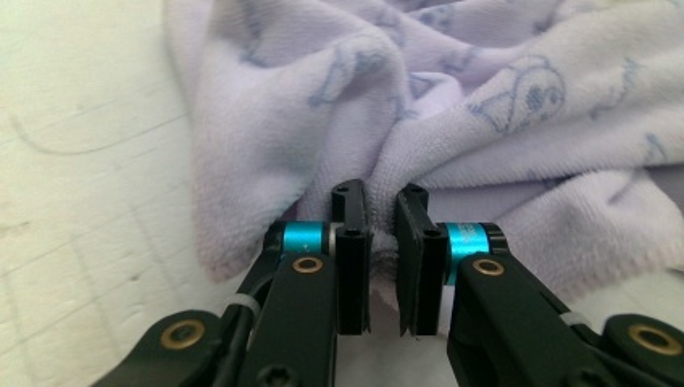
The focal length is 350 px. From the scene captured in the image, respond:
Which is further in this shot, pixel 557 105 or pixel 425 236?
pixel 557 105

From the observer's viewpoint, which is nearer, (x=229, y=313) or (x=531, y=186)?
(x=229, y=313)

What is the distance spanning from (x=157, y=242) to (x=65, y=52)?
117 mm

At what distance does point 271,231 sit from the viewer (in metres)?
0.086

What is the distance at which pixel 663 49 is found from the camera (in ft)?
0.337

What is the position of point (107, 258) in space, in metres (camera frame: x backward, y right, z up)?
(-0.113, -0.076, -0.021)

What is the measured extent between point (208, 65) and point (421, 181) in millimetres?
80

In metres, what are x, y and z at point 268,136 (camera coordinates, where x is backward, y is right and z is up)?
(-0.092, -0.019, 0.015)

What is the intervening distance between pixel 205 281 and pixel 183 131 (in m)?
0.069

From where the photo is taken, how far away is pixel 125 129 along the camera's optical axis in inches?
5.56

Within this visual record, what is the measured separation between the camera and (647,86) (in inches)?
3.98

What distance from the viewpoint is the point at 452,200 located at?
4.37 inches

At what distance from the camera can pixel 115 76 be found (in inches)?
6.19

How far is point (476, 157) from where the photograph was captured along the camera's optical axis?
10.5 cm

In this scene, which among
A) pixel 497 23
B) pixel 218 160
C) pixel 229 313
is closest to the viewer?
pixel 229 313

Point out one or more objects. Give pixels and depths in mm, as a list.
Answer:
- towel (486, 105): 100 mm

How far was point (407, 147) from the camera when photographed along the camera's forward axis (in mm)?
101

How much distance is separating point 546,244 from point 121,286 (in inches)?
5.03
